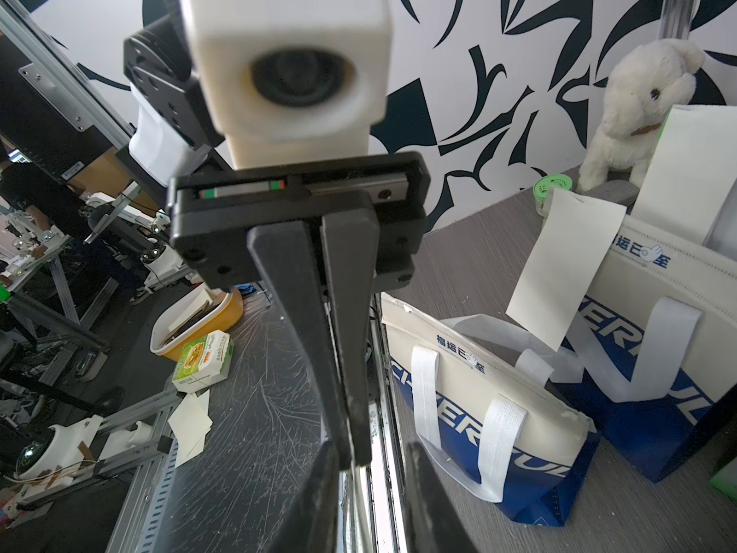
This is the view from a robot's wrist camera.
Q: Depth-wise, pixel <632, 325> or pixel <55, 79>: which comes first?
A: pixel <632, 325>
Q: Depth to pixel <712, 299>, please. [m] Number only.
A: 0.206
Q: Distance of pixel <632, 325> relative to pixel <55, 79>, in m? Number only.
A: 0.897
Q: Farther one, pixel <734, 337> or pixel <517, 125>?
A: pixel <517, 125>
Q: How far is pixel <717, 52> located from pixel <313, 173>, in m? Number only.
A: 0.804
